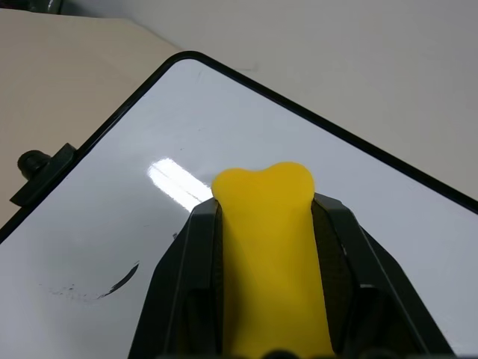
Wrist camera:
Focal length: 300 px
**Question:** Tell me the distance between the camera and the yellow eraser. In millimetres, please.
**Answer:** about 82 millimetres

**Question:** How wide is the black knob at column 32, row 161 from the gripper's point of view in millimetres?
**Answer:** about 12 millimetres

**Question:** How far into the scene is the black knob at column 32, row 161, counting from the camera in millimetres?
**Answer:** about 128 millimetres

